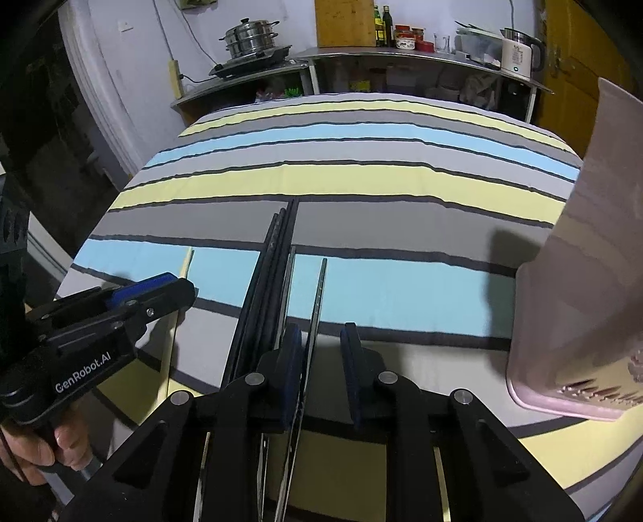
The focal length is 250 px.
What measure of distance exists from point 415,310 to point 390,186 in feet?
0.351

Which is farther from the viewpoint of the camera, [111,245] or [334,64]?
[334,64]

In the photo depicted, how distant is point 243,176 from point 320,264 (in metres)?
0.142

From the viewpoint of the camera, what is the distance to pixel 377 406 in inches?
2.69

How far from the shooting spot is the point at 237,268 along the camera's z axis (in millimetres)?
164

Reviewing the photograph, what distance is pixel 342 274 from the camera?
0.147m

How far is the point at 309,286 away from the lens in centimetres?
14.6

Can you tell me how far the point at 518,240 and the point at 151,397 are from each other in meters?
0.279

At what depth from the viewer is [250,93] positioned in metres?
0.991

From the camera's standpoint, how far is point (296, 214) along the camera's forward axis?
0.183 meters

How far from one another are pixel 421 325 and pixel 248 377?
9.1cm

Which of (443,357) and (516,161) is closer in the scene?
(443,357)

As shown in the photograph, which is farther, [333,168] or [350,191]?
[333,168]

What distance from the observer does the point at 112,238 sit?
8.83 inches

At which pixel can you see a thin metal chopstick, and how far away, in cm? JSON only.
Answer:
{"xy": [320, 289], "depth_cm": 14.4}

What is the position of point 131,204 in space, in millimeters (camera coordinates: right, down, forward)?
(-259, -89, 259)

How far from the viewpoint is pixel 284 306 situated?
141mm

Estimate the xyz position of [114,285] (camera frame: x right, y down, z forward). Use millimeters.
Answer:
(-199, 16, 179)
